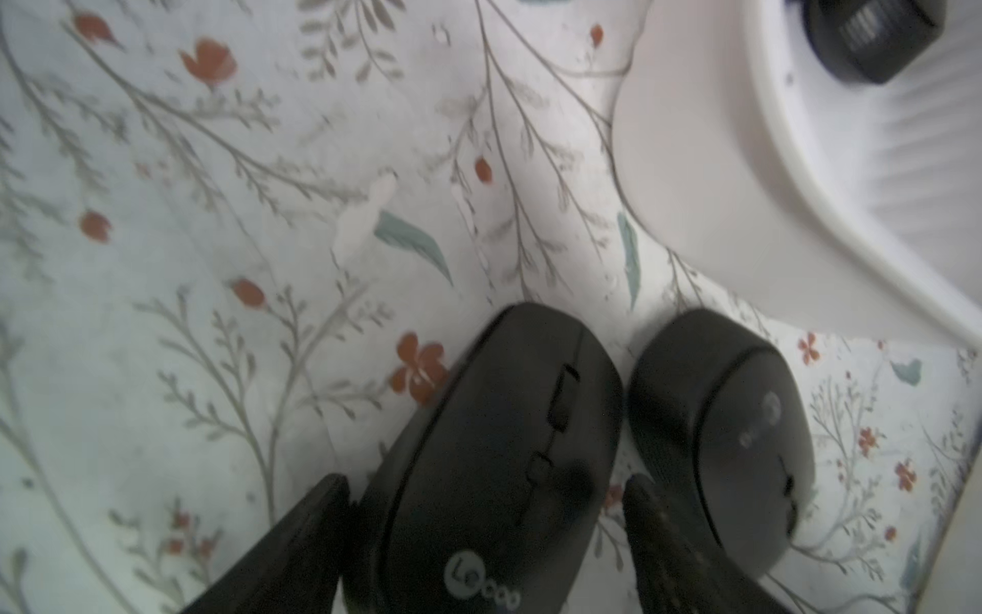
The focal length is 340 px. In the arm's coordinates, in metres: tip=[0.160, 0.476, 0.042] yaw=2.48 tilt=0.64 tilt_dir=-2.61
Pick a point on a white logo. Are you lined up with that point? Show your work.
White logo: pixel (465, 574)
Going straight down, the gripper lands at: (475, 476)
Error right in the image ≈ -0.008 m
Error up in the image ≈ -0.014 m
Image right, in the arm's axes = (cos(yaw), sin(yaw)) = (cos(2.48), sin(2.48)) = (-0.789, 0.614)
Image up, in the arm's axes = (-sin(yaw), cos(yaw)) = (-0.614, -0.789)
Move = error right * image right + error up * image up = -0.008 * (-0.789, 0.614) + (-0.014) * (-0.614, -0.789) = (0.015, 0.006) m
Target = tip + move = (0.160, 0.476) + (0.015, 0.006) = (0.175, 0.482) m
Length of the move = sqrt(0.015^2 + 0.006^2) = 0.016 m
Lined up (within 0.02 m)? 0.016 < 0.02, so yes
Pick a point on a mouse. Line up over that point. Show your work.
Mouse: pixel (717, 420)
Going straight down, the gripper lands at: (475, 476)
Error right in the image ≈ 0.068 m
Error up in the image ≈ 0.018 m
Image right, in the arm's axes = (cos(yaw), sin(yaw)) = (cos(2.48), sin(2.48)) = (-0.789, 0.614)
Image up, in the arm's axes = (-sin(yaw), cos(yaw)) = (-0.614, -0.789)
Move = error right * image right + error up * image up = 0.068 * (-0.789, 0.614) + 0.018 * (-0.614, -0.789) = (-0.065, 0.028) m
Target = tip + move = (0.160, 0.476) + (-0.065, 0.028) = (0.095, 0.504) m
Length of the move = sqrt((-0.065)^2 + 0.028^2) = 0.071 m
Already lined up (within 0.02 m)? 0.071 >= 0.02, so no
